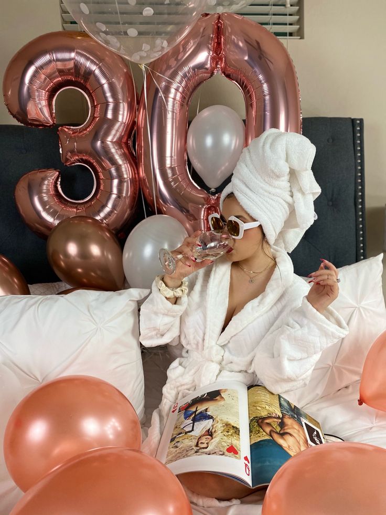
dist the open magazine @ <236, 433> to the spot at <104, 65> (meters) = 1.35
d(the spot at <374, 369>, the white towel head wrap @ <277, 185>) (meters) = 0.61
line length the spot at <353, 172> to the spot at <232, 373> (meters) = 1.07
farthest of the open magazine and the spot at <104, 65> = spot at <104, 65>
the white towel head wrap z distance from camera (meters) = 2.10
